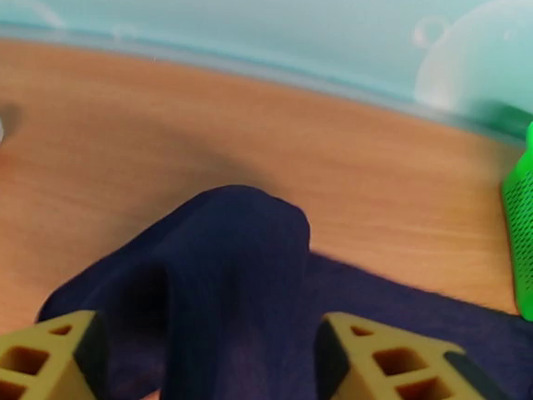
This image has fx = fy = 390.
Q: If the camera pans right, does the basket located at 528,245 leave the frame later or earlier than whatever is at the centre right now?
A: later
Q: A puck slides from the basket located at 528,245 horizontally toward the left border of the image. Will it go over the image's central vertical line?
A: yes
